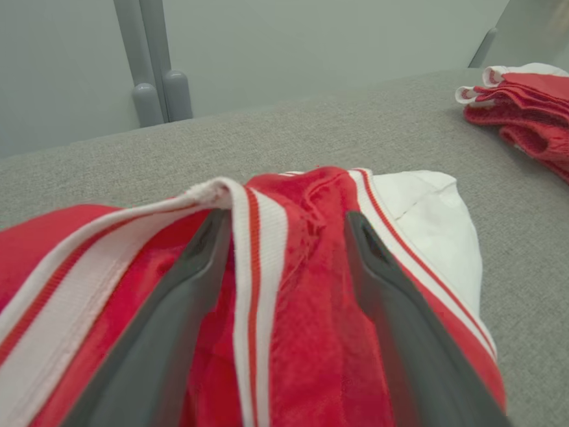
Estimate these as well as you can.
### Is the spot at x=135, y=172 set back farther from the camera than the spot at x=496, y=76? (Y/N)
N

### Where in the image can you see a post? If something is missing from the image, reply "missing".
x=154, y=77

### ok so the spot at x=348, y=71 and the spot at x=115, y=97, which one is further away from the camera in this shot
the spot at x=348, y=71

